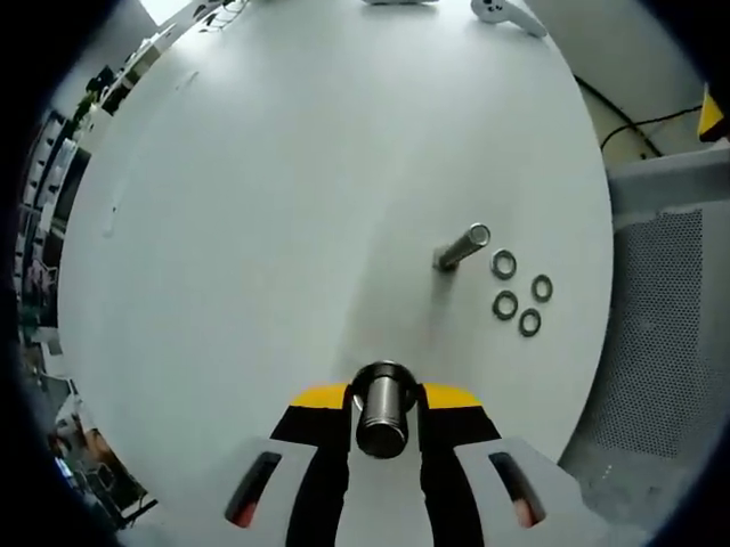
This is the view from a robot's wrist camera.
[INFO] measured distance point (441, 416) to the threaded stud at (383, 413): 2.3 centimetres
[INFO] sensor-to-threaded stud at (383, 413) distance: 8.3 centimetres
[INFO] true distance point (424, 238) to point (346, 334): 7.7 centimetres
